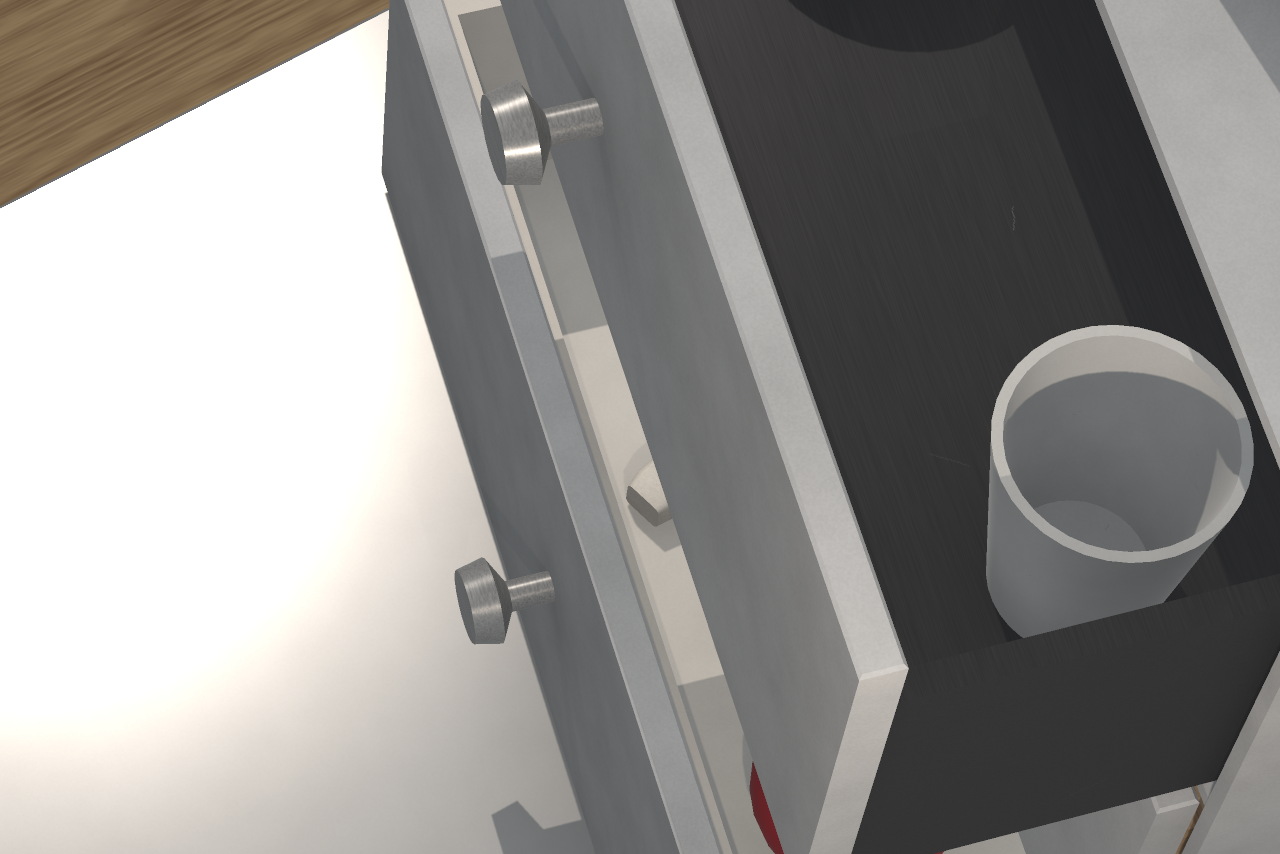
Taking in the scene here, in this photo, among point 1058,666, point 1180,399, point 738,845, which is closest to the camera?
point 1058,666

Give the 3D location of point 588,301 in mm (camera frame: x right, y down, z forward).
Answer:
(-18, -43, 1599)

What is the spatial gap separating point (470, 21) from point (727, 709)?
239mm

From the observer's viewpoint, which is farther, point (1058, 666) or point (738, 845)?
point (738, 845)

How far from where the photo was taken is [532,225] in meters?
1.61

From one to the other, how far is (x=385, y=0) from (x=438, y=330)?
1.11 m

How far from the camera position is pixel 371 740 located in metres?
1.53

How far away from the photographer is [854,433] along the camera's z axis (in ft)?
4.11

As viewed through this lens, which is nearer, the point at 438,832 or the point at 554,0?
the point at 554,0

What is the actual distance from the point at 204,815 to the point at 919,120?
0.37m

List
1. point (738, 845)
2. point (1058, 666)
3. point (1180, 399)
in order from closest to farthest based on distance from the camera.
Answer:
point (1058, 666) < point (1180, 399) < point (738, 845)

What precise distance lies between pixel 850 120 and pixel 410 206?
0.31m

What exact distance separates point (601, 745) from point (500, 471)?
0.367ft

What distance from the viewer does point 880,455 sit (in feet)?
4.10

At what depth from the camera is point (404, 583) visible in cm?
155.7

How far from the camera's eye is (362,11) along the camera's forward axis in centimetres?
265.6

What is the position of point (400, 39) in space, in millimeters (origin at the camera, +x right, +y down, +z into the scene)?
(-77, -125, 1513)

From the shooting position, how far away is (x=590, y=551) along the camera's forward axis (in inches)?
55.35

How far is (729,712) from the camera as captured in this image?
60.45 inches

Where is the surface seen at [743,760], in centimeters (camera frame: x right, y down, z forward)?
(3.4, 10.8, 152.8)

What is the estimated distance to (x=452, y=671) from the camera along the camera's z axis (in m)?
1.54
